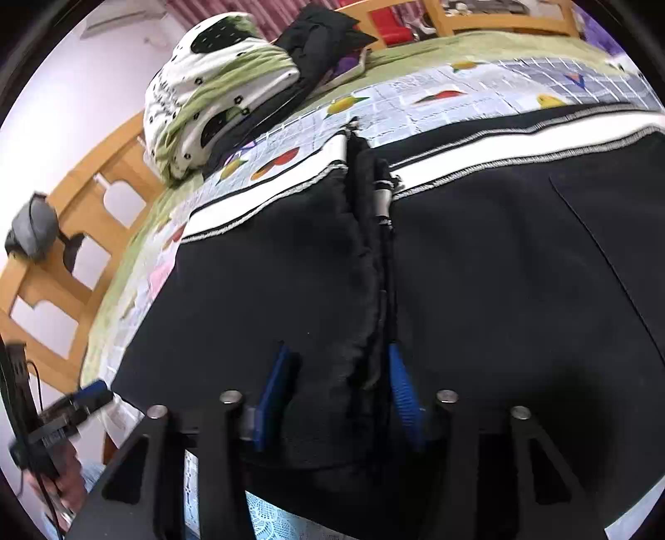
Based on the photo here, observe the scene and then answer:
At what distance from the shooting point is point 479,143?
15.4 cm

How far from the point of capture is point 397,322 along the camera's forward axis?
0.124 m

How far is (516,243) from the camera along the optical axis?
111 millimetres

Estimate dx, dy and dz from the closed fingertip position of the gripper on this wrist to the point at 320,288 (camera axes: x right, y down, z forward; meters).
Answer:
(-0.011, -0.034, 0.014)

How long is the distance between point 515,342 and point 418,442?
6.5 centimetres

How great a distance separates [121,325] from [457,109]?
2.040ft

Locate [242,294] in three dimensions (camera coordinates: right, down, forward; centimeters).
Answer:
(-6.7, 0.8, 17.2)

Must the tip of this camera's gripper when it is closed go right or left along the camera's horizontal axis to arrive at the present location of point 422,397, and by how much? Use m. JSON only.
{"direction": "right", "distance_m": 0.027}

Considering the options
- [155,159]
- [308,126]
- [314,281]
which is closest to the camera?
[314,281]

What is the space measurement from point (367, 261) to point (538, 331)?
91mm

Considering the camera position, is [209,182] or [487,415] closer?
[487,415]

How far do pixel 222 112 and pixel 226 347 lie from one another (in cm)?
64.8

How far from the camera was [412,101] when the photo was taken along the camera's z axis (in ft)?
0.918

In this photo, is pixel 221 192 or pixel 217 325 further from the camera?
pixel 221 192

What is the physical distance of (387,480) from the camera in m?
0.080

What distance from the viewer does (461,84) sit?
0.260 m

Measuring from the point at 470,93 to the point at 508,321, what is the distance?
0.322 meters

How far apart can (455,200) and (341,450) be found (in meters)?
0.150

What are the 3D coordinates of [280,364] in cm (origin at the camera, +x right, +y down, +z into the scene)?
(-2.4, 3.4, 10.1)

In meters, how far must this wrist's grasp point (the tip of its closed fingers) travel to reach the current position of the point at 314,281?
0.044

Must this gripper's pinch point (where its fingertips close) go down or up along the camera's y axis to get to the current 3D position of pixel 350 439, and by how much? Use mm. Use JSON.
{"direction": "down", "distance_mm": 25}

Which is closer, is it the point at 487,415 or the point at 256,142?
the point at 487,415

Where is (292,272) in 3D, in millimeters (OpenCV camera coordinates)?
(-28, -7, 158)

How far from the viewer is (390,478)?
0.263ft

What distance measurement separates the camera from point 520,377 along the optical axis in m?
0.082

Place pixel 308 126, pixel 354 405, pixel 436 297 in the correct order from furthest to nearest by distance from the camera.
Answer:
pixel 308 126
pixel 436 297
pixel 354 405

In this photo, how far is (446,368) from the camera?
0.101 metres
